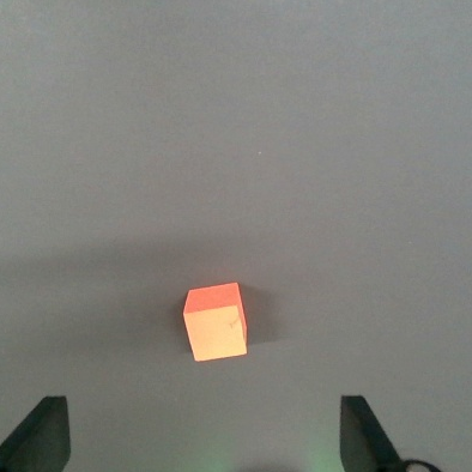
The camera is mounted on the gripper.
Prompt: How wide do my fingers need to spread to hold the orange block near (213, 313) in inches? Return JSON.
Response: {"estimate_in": 2.5}

